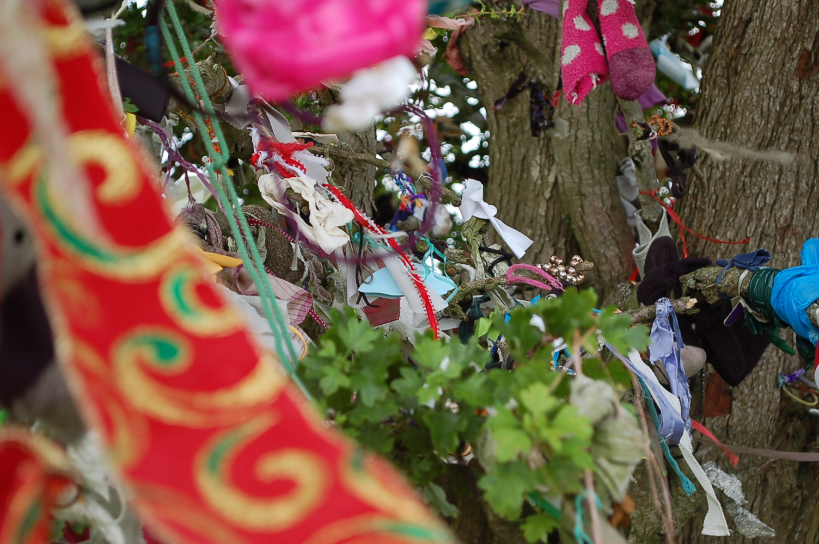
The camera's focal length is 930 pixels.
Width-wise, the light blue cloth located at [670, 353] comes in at four centimetres.
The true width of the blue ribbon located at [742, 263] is two centimetres.
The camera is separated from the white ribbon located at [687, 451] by one hundred sixteen centimetres.
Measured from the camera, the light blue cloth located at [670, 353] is one hundred nineteen centimetres away.
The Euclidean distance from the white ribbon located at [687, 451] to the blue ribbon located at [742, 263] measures twenty-seven centimetres.
